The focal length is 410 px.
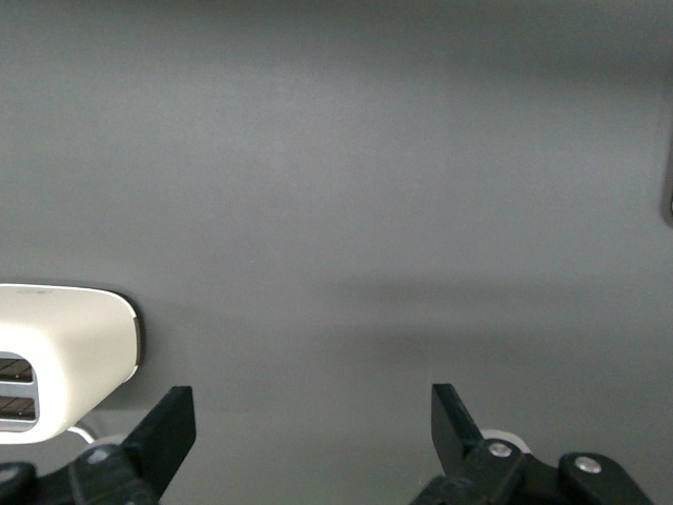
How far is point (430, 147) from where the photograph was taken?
20.38 inches

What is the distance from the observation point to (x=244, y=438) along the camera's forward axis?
23.29 inches

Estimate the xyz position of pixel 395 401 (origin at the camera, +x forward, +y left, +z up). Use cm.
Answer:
(57.8, -8.0, -20.5)

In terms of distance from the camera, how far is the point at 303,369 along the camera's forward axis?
0.572 m

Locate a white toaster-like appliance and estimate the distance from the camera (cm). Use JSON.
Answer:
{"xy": [63, 337], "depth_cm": 42.3}

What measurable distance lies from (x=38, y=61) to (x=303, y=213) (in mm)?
381

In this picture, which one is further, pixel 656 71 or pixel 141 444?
pixel 656 71

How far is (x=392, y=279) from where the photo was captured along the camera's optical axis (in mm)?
548

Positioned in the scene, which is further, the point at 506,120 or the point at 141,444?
the point at 506,120

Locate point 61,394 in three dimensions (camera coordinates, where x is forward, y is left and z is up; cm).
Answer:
(41.8, 28.8, -14.2)

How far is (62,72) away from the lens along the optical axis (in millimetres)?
509

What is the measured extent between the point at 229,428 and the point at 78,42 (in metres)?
0.549

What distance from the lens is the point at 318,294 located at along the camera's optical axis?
55.3cm

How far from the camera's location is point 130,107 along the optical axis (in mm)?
515

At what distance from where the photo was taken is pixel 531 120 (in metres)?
0.510

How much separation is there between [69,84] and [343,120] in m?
0.349

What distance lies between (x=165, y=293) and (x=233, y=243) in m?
0.119
